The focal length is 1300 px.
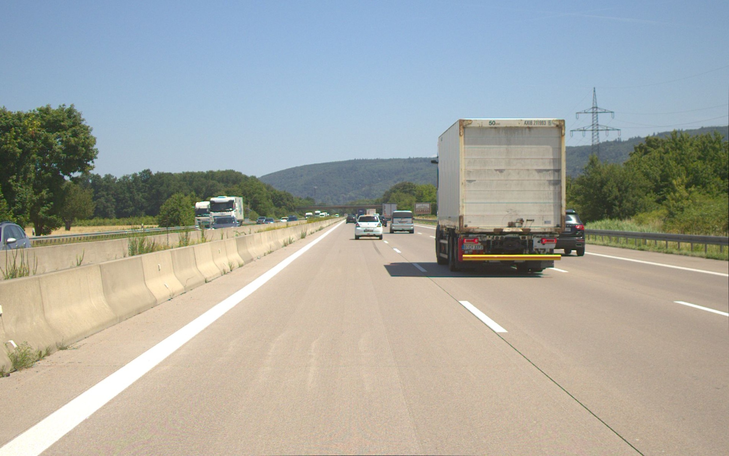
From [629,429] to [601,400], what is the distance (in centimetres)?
145

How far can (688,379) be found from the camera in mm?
12162

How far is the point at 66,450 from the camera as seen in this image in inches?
329

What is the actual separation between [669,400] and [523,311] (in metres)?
9.87

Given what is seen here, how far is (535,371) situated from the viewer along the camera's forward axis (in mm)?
12741

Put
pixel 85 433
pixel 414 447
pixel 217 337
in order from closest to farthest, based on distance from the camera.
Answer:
pixel 414 447, pixel 85 433, pixel 217 337

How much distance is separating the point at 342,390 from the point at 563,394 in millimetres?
1895

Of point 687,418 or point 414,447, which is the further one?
point 687,418

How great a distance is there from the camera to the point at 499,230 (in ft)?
98.7

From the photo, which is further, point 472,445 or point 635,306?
point 635,306

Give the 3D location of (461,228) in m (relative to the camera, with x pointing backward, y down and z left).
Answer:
(-35.50, 0.13, -2.70)

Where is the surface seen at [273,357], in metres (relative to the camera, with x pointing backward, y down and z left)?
(-13.85, 1.41, 0.94)

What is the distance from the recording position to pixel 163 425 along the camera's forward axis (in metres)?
9.38

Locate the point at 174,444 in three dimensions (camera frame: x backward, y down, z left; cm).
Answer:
(-857, 145, 124)

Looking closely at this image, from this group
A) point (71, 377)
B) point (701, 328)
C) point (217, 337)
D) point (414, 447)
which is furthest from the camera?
point (701, 328)

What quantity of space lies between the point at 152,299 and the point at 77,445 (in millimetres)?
11806

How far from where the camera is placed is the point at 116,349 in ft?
48.0

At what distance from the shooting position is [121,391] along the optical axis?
11.2m

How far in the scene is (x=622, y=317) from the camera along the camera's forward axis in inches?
765

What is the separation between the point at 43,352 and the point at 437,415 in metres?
4.98

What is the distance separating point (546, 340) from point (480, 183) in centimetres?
1451

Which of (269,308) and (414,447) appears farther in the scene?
(269,308)

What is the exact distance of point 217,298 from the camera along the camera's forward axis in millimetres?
23128
